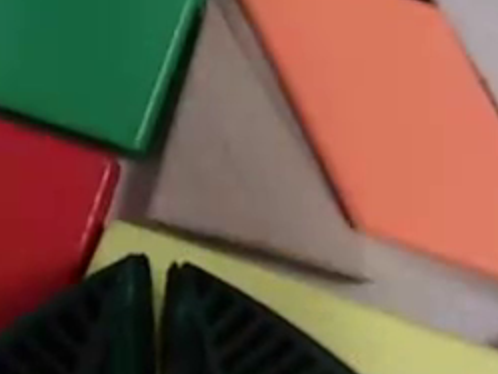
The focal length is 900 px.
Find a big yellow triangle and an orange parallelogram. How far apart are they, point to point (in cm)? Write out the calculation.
Big yellow triangle: pixel (395, 367), depth: about 12.9 cm
Orange parallelogram: pixel (395, 127), depth: about 13.5 cm
Offset in the image plane: about 3.5 cm
Depth offset = 13.5 - 12.9 = 0.6 cm
Distance = sqrt(offset in the image plane^2 + depth offset^2) = sqrt(3.5^2 + 0.6^2) = 3.6 cm
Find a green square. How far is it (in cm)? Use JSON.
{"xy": [77, 17], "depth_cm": 14.3}
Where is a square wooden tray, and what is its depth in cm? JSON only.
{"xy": [493, 59], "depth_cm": 14.0}
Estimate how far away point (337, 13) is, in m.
0.139
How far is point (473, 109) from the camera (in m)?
0.136
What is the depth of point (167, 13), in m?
0.141
